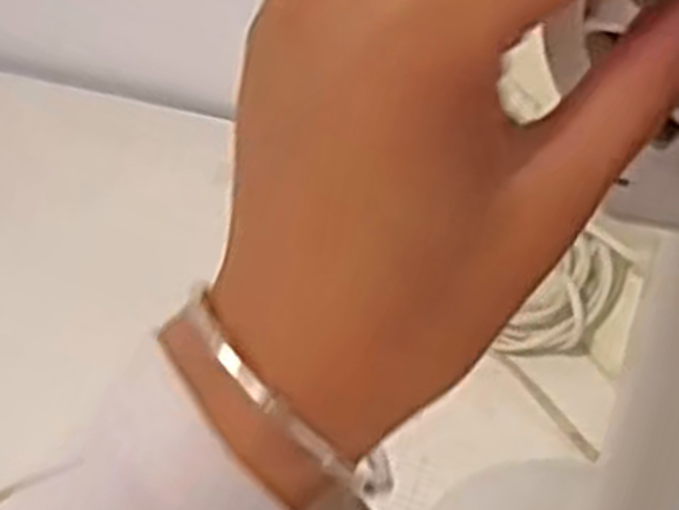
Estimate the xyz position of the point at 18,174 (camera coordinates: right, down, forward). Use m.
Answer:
(-0.227, -0.057, 0.801)

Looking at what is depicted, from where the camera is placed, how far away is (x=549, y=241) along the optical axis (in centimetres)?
21.8

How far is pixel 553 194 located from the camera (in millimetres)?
215

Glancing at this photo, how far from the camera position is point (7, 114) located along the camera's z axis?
33.68 inches

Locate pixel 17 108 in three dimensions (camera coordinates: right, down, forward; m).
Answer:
(-0.245, -0.112, 0.860)

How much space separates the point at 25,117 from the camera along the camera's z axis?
84.7 centimetres

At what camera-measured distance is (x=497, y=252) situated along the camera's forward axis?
21.0 cm

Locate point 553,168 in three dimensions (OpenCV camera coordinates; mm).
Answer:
(38, -16, 214)

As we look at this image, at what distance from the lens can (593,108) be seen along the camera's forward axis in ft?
0.711

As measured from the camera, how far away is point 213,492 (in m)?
0.220

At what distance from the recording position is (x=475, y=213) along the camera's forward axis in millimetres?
204

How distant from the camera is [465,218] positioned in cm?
20.3
